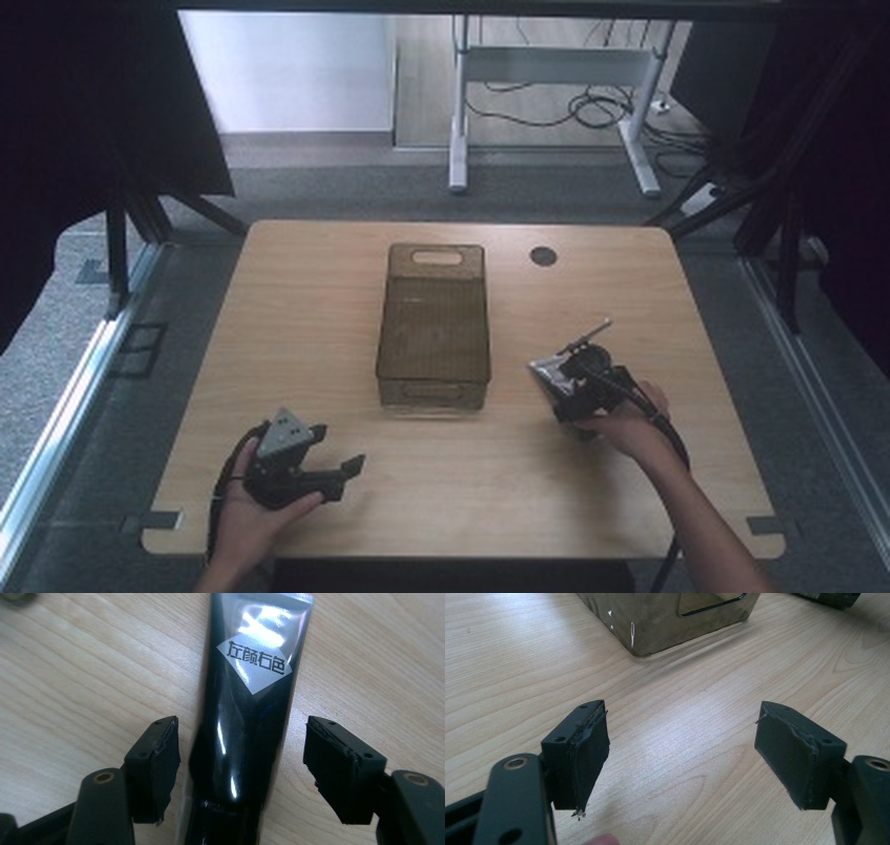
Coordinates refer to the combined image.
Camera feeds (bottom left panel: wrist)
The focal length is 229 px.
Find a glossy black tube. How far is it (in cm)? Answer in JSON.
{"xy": [247, 719], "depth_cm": 8.4}
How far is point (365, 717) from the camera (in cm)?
13.5
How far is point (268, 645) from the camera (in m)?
0.10
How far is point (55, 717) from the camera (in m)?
0.12
